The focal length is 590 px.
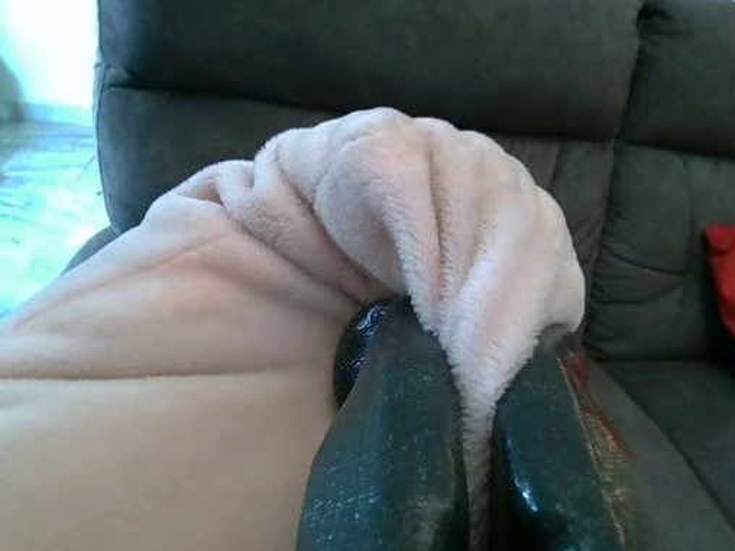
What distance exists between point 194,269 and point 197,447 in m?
0.03

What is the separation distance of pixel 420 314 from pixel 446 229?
0.043ft

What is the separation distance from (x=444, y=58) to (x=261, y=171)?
0.62m

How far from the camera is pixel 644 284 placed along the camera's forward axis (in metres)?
0.83

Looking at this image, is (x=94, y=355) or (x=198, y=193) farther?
(x=198, y=193)

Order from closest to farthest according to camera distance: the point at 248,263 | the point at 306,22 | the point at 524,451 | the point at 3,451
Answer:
the point at 524,451 < the point at 3,451 < the point at 248,263 < the point at 306,22

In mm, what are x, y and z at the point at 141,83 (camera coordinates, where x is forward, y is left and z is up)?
(661, 250, 213)

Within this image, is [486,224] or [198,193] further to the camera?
[198,193]

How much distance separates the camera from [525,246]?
0.08 metres

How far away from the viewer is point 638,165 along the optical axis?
81.0 cm

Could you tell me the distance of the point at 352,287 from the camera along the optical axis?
0.11 metres

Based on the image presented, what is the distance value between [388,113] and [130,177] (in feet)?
2.05

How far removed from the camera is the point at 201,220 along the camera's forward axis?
0.375 feet

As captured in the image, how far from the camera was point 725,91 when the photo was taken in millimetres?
780

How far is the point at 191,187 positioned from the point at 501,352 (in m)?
0.08

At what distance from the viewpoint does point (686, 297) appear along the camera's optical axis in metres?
0.83

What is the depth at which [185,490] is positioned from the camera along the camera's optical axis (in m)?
0.09

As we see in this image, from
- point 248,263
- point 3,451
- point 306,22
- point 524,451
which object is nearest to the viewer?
point 524,451

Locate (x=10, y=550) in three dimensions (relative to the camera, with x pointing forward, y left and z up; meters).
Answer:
(0.072, 0.043, -0.033)

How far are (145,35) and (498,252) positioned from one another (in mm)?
661

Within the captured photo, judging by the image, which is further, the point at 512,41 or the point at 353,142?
the point at 512,41

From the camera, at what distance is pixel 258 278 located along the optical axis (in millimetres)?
110

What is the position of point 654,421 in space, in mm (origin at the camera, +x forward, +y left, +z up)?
(726, -374, -190)
